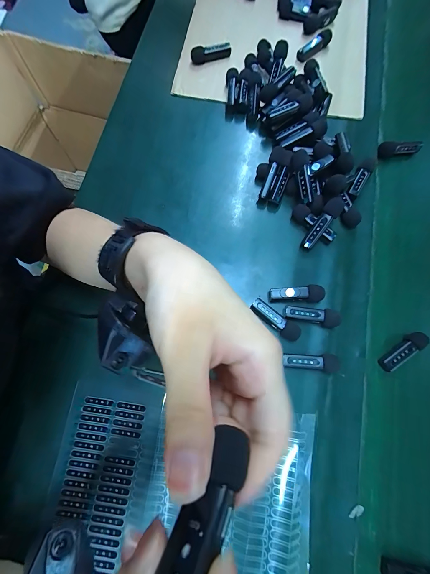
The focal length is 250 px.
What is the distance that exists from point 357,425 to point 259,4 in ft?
2.29

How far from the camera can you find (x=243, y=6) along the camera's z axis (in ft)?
1.59

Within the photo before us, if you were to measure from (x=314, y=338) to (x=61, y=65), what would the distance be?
0.79 metres

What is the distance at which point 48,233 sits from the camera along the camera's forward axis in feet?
0.77

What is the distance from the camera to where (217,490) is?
0.08 m

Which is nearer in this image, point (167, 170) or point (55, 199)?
point (55, 199)

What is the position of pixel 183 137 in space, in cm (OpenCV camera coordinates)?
(-4.9, -23.0, 39.4)

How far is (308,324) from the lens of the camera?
30.1 centimetres

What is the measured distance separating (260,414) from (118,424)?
225 millimetres

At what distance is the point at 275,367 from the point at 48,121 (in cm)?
96.1

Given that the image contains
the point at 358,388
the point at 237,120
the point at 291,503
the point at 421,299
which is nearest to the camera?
the point at 291,503

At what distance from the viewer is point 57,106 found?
27.53 inches

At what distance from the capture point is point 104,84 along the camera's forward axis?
0.59m

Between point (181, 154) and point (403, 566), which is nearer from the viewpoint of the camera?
point (403, 566)

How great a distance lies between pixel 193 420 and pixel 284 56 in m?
0.48

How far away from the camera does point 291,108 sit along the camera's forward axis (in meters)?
0.36

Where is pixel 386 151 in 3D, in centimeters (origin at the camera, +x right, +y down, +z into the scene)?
(25.8, -20.2, 38.6)

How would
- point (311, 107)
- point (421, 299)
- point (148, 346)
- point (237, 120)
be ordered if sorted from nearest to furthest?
1. point (148, 346)
2. point (311, 107)
3. point (237, 120)
4. point (421, 299)

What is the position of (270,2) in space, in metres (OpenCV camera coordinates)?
(0.097, -0.498, 0.464)

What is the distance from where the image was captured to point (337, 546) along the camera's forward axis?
0.766 feet

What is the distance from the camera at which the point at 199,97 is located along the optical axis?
409 mm

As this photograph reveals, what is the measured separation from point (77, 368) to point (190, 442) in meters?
0.25

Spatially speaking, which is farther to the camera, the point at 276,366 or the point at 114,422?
the point at 114,422
